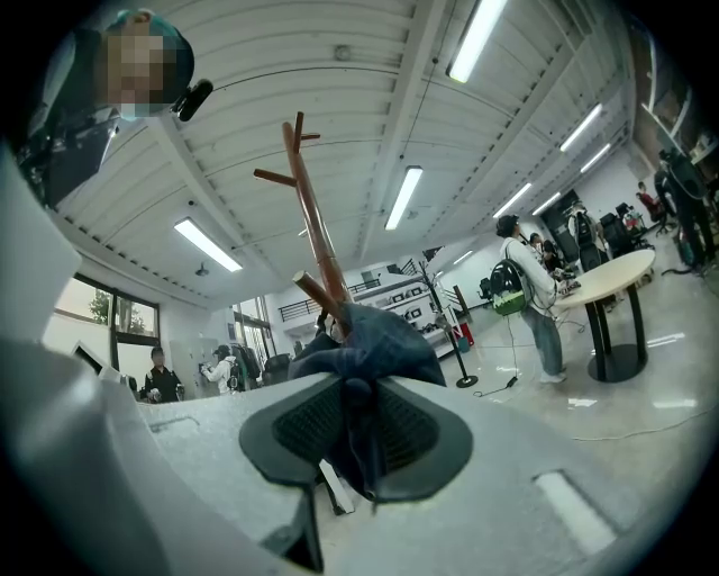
> Please report the distance between the lens and the rack at (315, 225). Measure in feet.
about 0.8 feet
> Please report the distance between the lens and the surface at (242, 246). Measure in feet.
about 6.5 feet
> Please report the distance between the lens and the surface at (256, 271). Measure in feet.
about 9.9 feet
> Please report the distance between the lens and the surface at (517, 333). Measure in feet.
about 7.9 feet
